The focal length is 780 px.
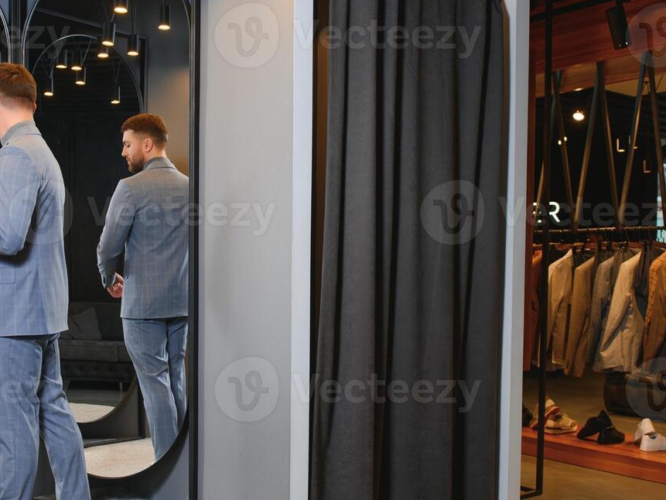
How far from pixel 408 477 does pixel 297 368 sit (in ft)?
2.36

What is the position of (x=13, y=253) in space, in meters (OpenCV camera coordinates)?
(-1.10, 0.01, 2.65)

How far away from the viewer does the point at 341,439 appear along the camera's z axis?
2932mm

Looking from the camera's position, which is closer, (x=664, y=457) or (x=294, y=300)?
(x=294, y=300)

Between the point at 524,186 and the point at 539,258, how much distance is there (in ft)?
8.65

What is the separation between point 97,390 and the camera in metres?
3.20

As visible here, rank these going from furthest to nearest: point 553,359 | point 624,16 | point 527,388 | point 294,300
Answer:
point 527,388
point 553,359
point 624,16
point 294,300

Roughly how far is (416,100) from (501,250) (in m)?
0.81

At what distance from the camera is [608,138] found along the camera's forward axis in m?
5.37

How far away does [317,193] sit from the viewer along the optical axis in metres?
3.28

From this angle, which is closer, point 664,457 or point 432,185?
point 432,185

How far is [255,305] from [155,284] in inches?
19.4

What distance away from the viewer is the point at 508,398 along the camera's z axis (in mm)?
3547

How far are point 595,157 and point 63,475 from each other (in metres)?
9.35

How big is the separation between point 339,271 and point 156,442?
105 centimetres

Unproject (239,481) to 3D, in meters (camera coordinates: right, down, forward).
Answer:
(-0.36, 0.89, 3.01)

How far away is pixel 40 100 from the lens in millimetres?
3207

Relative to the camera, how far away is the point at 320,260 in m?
3.14

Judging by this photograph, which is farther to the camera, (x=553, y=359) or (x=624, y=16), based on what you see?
(x=553, y=359)

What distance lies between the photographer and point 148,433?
3.21 m

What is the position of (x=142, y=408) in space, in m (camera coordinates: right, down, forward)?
(-0.78, 0.65, 3.21)

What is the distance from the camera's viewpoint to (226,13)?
10.2ft

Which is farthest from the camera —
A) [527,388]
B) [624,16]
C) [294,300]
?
[527,388]
